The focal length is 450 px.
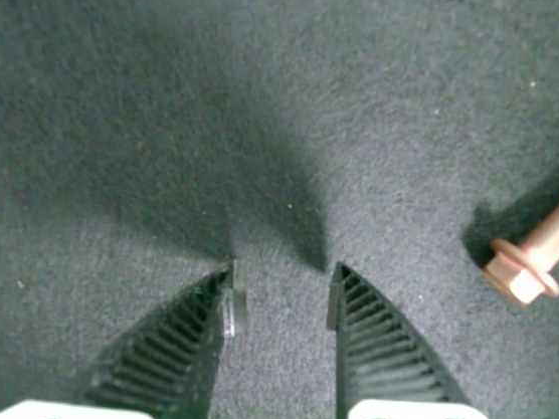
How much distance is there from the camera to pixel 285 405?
0.458 feet

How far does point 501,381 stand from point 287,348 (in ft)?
0.22

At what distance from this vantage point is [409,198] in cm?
12.7

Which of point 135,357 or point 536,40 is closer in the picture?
point 135,357

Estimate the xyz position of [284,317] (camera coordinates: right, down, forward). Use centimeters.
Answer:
(0.1, 3.2, 13.4)

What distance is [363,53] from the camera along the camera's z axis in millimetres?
120

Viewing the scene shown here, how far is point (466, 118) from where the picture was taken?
12.3 centimetres

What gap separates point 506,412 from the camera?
14.0cm

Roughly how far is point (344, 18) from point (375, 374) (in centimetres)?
8.6

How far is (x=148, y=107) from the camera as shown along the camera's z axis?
4.81 inches

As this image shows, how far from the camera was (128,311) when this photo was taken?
0.13m

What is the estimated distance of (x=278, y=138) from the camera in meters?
0.12

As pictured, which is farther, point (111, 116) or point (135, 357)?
point (111, 116)

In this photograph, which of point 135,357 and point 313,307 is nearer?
point 135,357

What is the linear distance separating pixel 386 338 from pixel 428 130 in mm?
58

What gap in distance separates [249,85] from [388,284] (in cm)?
6.8

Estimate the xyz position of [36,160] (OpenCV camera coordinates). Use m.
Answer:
(-0.066, -0.013, 0.125)

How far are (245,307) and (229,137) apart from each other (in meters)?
0.05

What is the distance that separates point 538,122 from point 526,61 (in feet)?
0.05

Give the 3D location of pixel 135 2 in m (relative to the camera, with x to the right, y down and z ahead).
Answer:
(-0.037, -0.052, 0.117)

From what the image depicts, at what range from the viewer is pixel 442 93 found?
12.1 cm
